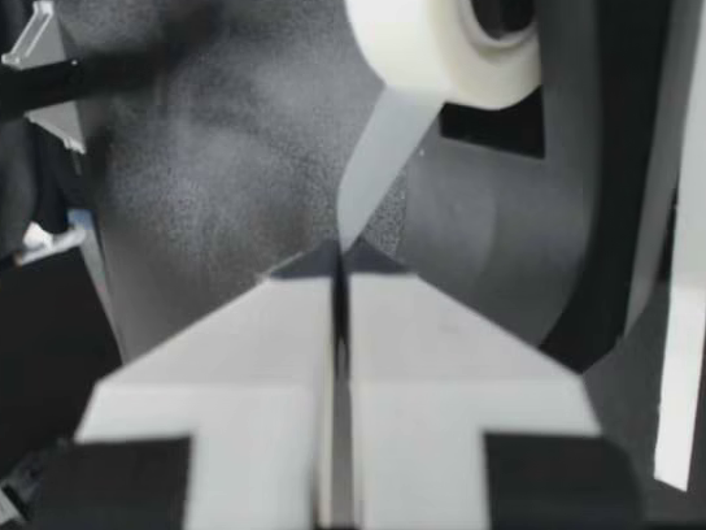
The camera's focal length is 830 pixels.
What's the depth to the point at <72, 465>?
I'd estimate 6.0 centimetres.

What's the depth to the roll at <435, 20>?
I'd estimate 14.4 centimetres.

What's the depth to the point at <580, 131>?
I'd estimate 15.6 centimetres.

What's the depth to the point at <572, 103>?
I'd estimate 15.3 centimetres.

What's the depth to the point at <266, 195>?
I'd estimate 30.6 centimetres.

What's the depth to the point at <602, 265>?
I'd estimate 17.1 centimetres.

